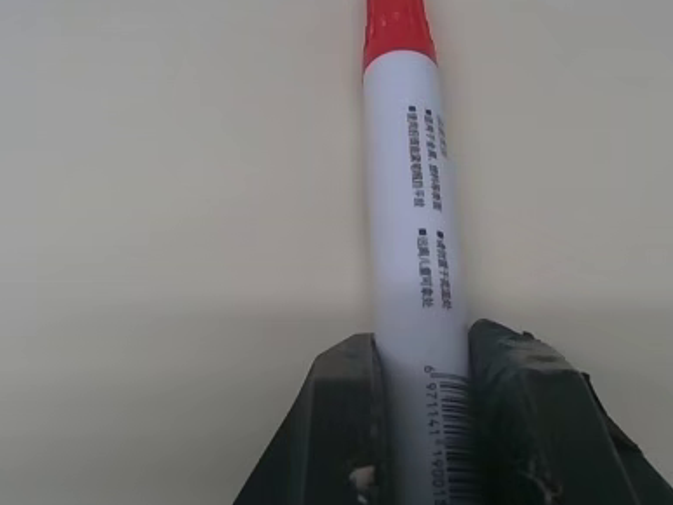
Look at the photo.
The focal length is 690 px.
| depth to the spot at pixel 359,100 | 5.6 inches. |
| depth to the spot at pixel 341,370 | 3.3 inches. |
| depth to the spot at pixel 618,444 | 2.6 inches. |
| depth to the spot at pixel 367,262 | 4.7 inches. |
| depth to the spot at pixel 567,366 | 3.1 inches. |
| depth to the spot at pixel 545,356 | 3.1 inches. |
